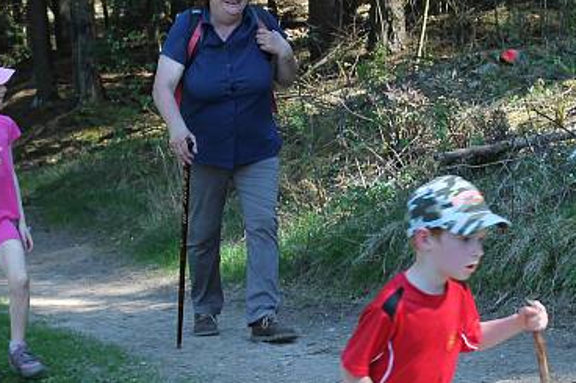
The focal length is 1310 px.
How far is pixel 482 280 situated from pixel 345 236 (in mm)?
1559

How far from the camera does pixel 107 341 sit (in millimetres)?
9672

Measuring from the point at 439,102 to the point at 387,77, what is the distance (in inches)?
88.5

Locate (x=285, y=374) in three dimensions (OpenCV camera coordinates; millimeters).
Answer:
(-14, 1148, 8188)

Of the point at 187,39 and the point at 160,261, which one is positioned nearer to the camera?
the point at 187,39

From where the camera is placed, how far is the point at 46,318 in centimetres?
1085

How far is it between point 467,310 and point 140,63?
20.2m

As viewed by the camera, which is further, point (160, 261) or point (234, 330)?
point (160, 261)

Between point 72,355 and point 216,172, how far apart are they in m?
1.79

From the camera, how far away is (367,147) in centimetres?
1200

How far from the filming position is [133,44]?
25362 mm

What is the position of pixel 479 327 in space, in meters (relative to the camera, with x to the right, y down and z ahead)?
(0.67, 0.48, 4.53)

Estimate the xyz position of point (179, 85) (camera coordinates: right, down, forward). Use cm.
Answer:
(-69, -67, 838)

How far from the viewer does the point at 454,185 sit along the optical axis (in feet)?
14.3

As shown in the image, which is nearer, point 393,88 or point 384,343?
point 384,343

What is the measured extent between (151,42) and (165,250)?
25.3 feet

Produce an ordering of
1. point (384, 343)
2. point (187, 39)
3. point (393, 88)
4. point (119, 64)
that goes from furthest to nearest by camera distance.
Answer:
point (119, 64) → point (393, 88) → point (187, 39) → point (384, 343)

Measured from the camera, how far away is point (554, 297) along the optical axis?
8.86m

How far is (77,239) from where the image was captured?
47.1 feet

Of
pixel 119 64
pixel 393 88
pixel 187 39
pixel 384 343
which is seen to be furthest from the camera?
pixel 119 64

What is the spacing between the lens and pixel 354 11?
19.7 m

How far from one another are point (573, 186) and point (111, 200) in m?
7.01

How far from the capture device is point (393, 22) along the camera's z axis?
16.7m
